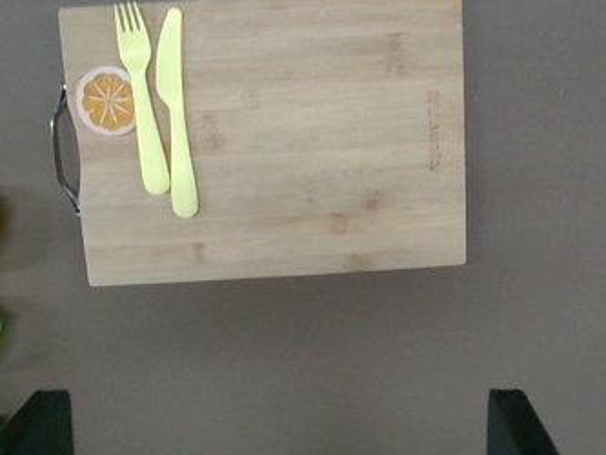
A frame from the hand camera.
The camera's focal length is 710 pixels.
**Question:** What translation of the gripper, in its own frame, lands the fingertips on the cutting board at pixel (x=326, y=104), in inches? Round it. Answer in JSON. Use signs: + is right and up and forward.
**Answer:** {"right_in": 0, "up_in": 2, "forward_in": 17}

